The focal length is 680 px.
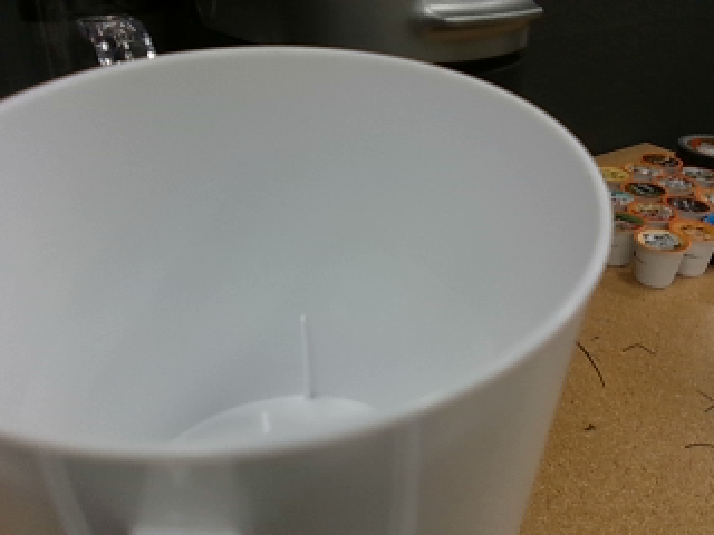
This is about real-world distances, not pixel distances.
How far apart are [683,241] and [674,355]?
0.148 metres

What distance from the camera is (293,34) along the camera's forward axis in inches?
11.09

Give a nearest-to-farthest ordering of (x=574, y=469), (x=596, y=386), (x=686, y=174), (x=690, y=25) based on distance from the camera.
(x=574, y=469), (x=596, y=386), (x=686, y=174), (x=690, y=25)

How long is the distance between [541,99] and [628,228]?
0.766ft

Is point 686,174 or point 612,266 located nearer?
point 612,266

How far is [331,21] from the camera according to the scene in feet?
0.873

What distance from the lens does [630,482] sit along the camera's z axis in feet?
1.456

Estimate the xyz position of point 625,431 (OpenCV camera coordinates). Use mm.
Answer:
(182, 116, 487)

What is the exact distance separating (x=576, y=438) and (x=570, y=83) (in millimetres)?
529

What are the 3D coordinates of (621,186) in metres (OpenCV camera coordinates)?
(0.290, -0.093, 0.788)

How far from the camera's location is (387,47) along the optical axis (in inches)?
10.39

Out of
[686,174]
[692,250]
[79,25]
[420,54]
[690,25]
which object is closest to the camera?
[420,54]

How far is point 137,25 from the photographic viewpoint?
13.70 inches

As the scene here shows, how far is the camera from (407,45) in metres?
0.263

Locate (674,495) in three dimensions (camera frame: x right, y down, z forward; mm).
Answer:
(193, 144, 433)

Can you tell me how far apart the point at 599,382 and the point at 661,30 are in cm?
59.9

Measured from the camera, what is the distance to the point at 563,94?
2.839 ft

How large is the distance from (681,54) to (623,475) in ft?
2.414

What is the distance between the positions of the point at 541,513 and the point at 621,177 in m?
0.508

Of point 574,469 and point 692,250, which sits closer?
point 574,469

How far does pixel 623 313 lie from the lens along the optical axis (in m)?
0.625

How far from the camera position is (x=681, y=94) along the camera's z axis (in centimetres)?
101.9

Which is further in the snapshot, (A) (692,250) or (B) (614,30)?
(B) (614,30)
